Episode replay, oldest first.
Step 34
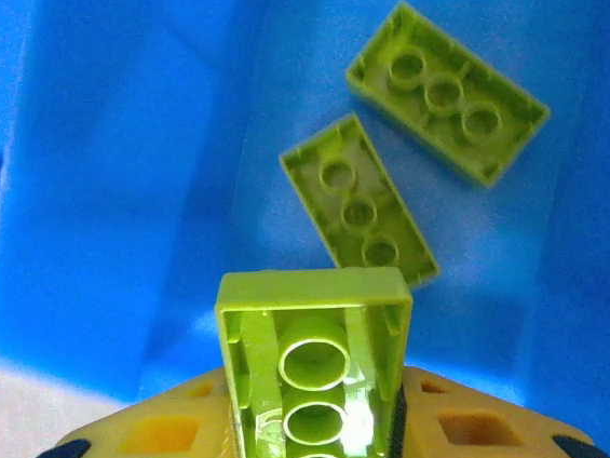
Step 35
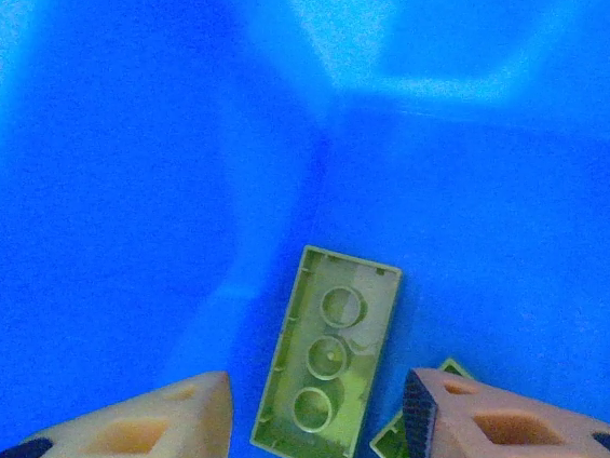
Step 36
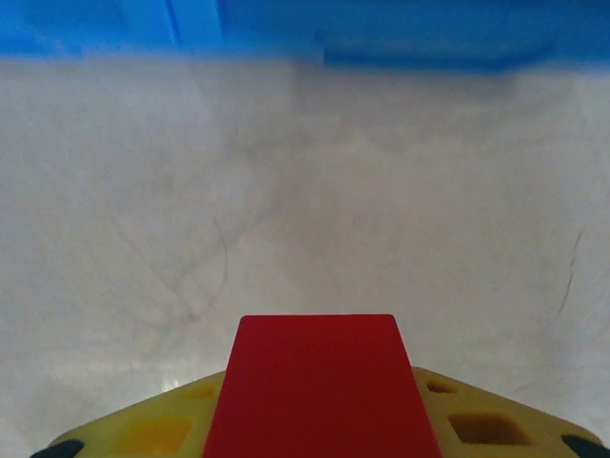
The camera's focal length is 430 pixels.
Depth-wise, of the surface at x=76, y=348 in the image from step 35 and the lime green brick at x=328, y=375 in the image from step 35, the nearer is the surface at x=76, y=348 in the image from step 35.
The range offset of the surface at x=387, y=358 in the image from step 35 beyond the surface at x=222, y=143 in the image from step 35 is four centimetres.
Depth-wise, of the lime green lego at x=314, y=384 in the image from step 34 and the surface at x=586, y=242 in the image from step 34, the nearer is the lime green lego at x=314, y=384 in the image from step 34.
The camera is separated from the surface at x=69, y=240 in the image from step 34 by nine centimetres.
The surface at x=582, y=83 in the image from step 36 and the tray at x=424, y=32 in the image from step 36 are eleven centimetres apart.
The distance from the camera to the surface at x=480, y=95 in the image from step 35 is thirteen centimetres.
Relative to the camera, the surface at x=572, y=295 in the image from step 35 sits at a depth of twelve centimetres.
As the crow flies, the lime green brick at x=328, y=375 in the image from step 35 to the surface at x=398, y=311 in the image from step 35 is three centimetres.
